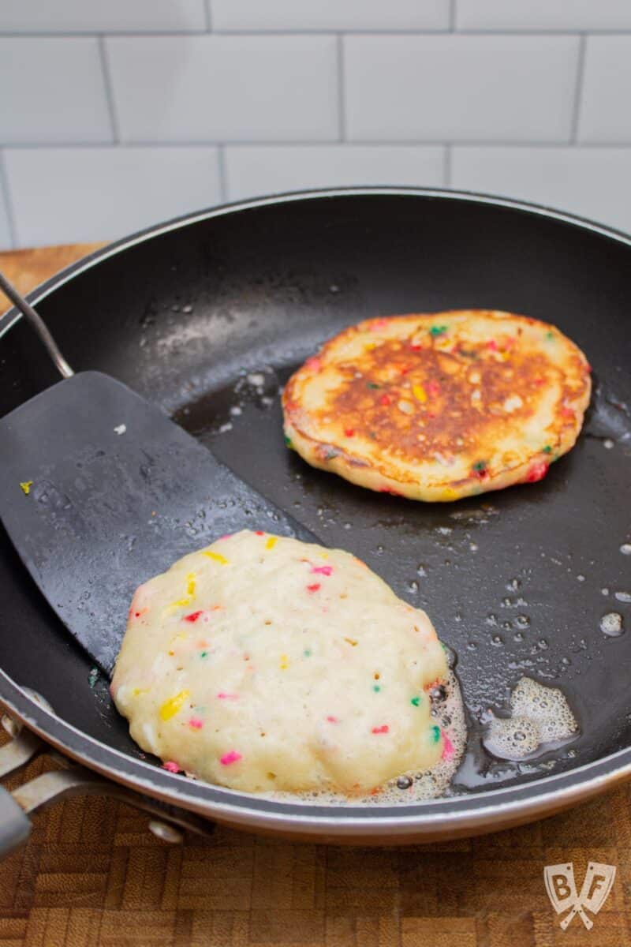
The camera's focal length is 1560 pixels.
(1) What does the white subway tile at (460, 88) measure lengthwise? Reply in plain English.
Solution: Physically, the white subway tile at (460, 88) is about 150 millimetres in length.
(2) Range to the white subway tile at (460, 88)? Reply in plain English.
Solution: The picture puts the white subway tile at (460, 88) at a depth of 1033 millimetres.
